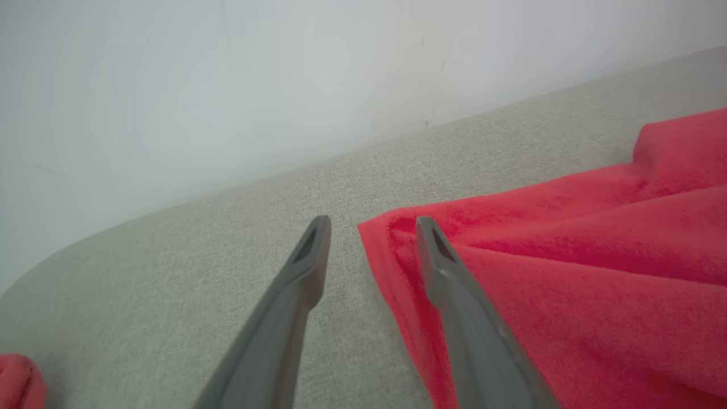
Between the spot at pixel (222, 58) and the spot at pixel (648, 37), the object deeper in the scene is the spot at pixel (648, 37).
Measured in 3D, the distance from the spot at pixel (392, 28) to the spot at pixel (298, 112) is 17 cm.
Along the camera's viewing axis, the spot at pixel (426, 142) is 27 cm out.
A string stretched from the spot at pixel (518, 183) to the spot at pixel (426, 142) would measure 10 cm.
